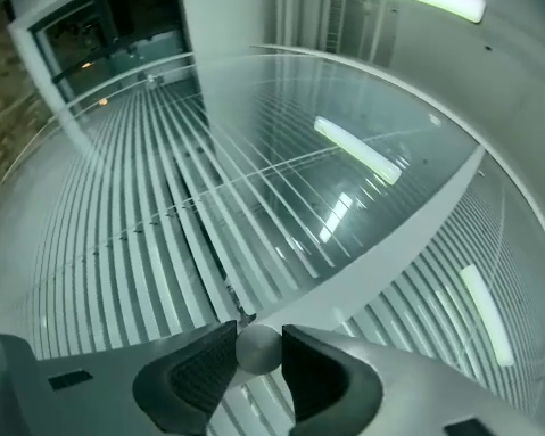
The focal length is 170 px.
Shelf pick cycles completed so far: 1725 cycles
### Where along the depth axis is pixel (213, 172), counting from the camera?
Its depth is about 22.0 cm.

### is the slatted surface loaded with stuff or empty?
Mostly empty

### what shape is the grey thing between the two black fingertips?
Round

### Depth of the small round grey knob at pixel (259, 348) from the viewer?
8.8 cm.

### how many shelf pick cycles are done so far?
1725 shelf pick cycles have been completed so far.

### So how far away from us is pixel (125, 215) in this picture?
Looks like 17.6 cm.

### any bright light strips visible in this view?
Yes, several

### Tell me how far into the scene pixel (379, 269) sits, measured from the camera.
Roughly 11.7 cm from the viewpoint.

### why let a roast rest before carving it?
Resting helps the meat hold on to its juices when it's cut.

